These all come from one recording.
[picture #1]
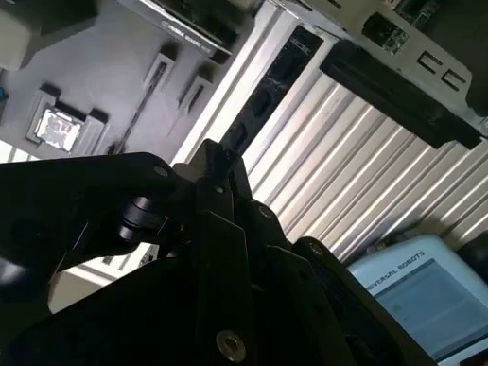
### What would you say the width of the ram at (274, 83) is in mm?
10

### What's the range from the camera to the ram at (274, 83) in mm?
132

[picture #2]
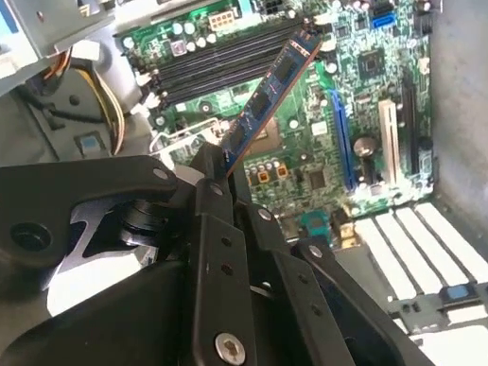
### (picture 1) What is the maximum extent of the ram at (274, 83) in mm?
50

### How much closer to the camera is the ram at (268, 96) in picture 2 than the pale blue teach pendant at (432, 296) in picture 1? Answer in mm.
288

